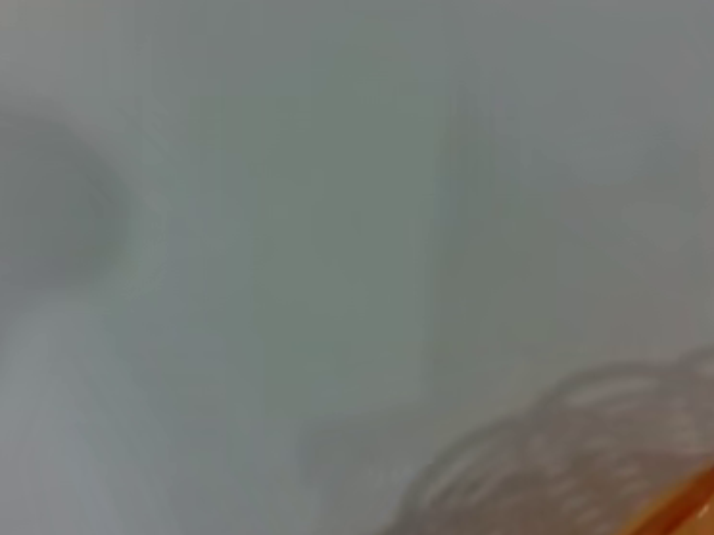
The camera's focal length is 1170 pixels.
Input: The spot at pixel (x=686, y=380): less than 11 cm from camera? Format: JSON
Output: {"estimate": false}
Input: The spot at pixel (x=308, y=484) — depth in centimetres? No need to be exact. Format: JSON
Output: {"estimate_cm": 23}
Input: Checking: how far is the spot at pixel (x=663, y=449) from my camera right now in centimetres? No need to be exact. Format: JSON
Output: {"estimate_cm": 26}
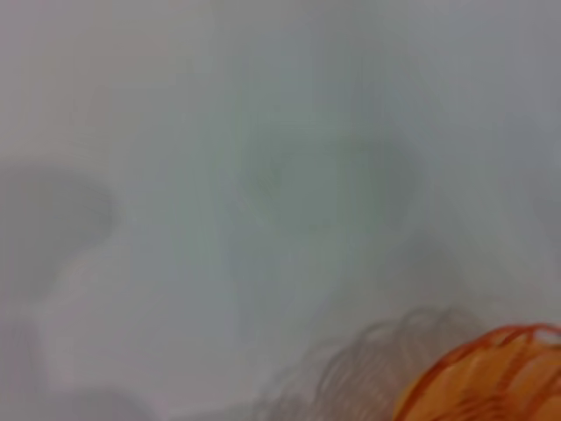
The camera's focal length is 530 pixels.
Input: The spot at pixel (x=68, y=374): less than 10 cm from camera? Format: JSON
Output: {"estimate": false}
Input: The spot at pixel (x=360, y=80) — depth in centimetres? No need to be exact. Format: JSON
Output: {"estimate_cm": 32}
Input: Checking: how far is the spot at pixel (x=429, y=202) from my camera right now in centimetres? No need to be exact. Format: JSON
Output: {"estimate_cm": 33}
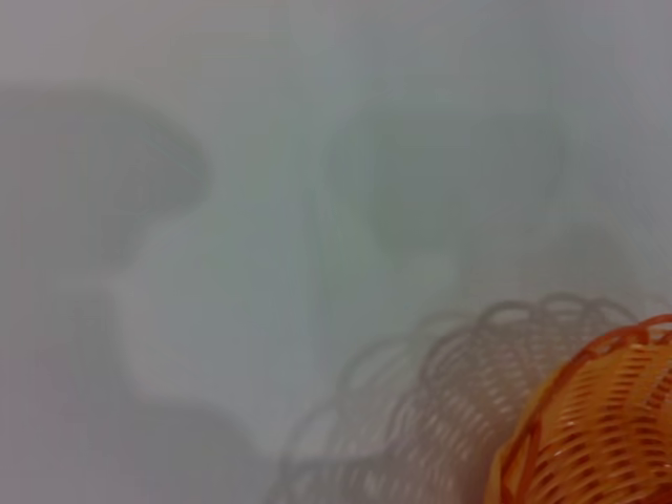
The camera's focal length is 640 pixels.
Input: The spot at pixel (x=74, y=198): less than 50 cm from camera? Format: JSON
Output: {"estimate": true}
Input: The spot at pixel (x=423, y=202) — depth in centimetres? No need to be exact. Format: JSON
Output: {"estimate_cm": 26}
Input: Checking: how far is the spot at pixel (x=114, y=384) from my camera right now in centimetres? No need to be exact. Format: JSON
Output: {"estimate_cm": 19}
